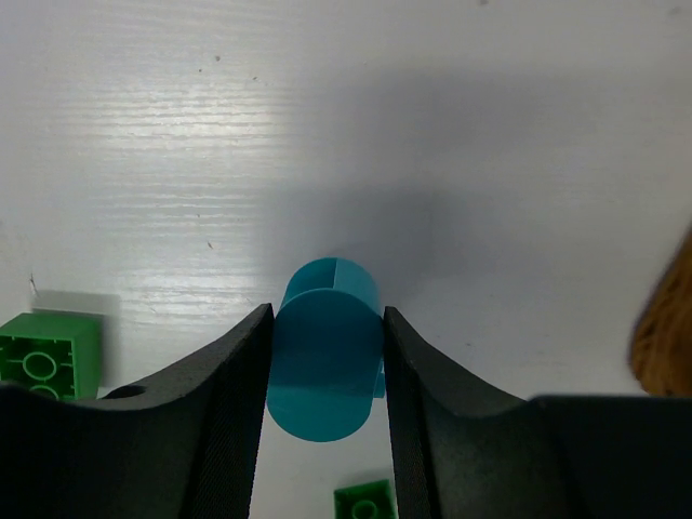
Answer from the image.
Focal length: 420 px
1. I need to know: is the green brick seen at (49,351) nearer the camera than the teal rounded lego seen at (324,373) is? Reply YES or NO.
NO
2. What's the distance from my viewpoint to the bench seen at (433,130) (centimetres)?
roughly 17.6 cm
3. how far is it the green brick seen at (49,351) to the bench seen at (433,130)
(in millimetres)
roughly 184 mm
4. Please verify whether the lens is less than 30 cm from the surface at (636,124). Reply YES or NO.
YES
